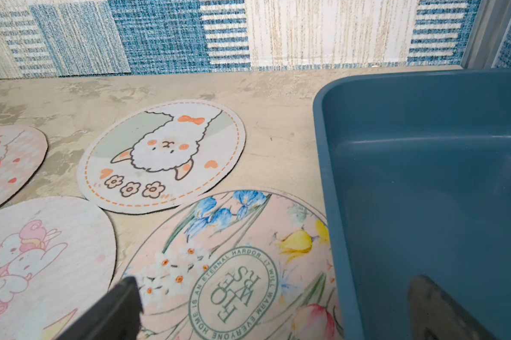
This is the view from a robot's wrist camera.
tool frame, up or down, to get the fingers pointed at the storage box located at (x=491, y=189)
Move down.
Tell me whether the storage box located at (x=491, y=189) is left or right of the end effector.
Right, that's it.
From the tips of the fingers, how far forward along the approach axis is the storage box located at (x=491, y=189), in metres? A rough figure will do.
The storage box located at (x=491, y=189): 0.15 m.
